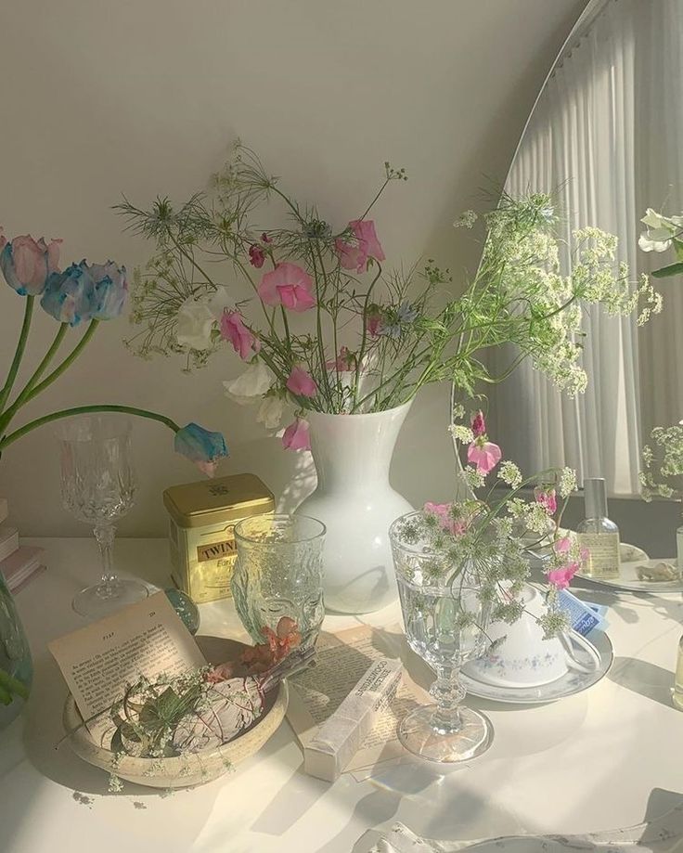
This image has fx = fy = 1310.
In the real world, how wide is the white ceramic vase at (356,506)? [centimetres] Tell me briefly.
The white ceramic vase at (356,506) is roughly 8.9 cm across.
how big is the white ceramic vase at (356,506) lengthwise
[centimetres] Tell me briefly.
Physically, the white ceramic vase at (356,506) is about 15.7 cm in length.
What's the real length of the textured drinking glass at (441,646), longest dimension? [centimetres] Tell me briefly.
The longest visible dimension of the textured drinking glass at (441,646) is 16.9 cm.
